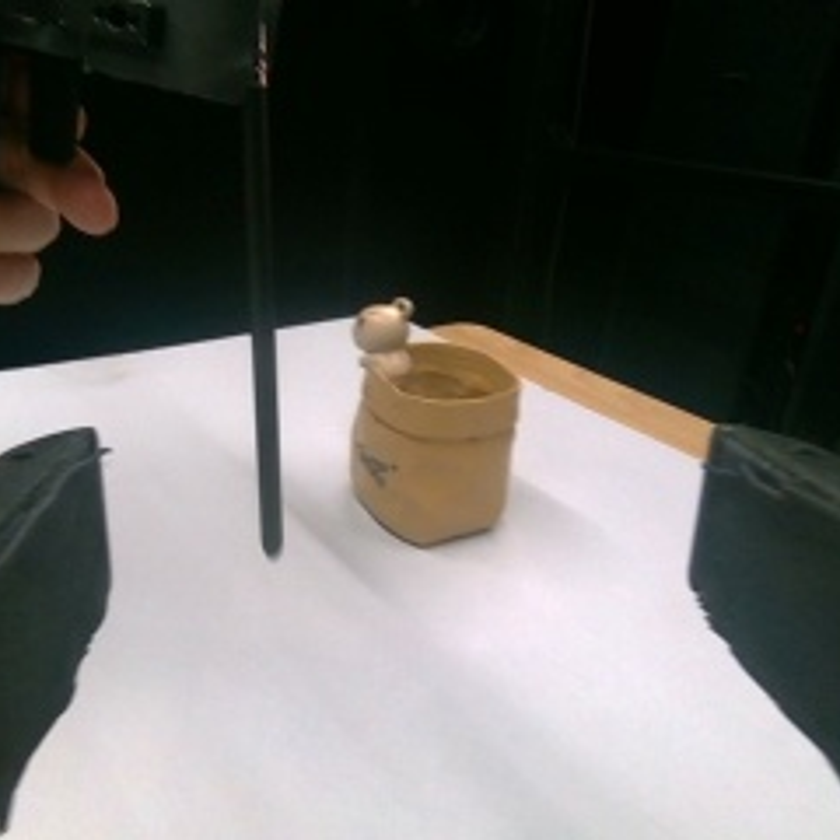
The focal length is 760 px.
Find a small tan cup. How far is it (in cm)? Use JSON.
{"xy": [439, 411], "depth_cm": 33.1}
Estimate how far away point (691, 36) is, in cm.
134.0
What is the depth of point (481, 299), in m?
1.572
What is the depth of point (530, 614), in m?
0.321
